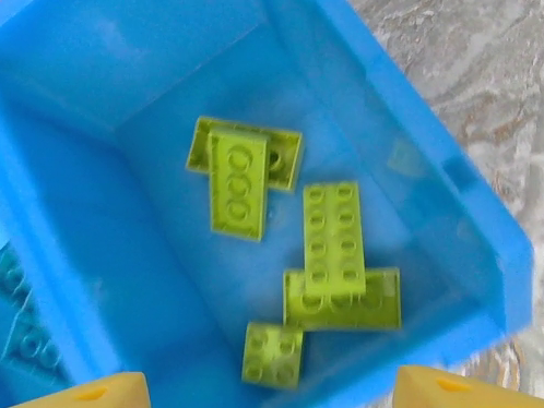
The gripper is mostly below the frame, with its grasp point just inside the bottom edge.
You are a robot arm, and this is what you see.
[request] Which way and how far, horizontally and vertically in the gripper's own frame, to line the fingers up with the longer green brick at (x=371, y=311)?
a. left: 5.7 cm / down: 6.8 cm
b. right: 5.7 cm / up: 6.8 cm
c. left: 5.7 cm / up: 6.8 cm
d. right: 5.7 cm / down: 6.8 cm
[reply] d
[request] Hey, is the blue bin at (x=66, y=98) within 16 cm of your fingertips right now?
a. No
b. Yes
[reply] a
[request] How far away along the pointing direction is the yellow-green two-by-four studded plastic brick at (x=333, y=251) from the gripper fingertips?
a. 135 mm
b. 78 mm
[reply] a
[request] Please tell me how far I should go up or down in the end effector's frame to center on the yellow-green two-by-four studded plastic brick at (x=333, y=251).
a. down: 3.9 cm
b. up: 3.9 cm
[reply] a
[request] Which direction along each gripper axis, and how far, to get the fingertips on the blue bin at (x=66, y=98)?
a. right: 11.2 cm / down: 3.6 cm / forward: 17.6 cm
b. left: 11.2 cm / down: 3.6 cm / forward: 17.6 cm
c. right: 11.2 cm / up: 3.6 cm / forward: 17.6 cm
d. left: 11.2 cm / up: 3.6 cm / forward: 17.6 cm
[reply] d
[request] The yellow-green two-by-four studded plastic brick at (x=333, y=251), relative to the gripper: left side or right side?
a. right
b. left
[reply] a
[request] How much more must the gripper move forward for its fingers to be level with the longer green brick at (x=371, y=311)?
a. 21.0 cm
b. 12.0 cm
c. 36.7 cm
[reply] b
